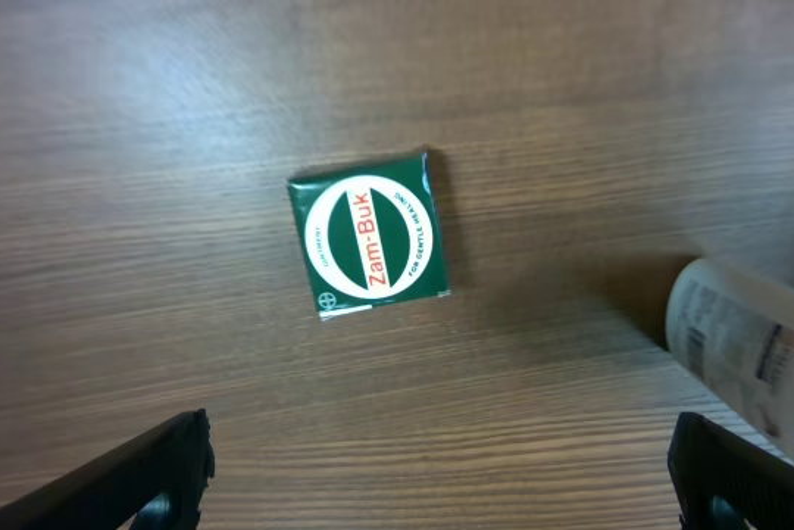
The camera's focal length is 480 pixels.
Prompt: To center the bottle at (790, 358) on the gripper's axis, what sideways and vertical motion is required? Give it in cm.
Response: right 13 / down 3

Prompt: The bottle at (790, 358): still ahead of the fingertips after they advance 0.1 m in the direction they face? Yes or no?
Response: no

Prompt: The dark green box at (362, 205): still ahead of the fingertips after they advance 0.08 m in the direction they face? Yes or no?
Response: yes

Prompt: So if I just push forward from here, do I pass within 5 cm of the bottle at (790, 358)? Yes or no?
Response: no

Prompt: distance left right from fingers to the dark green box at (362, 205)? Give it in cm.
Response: left 4

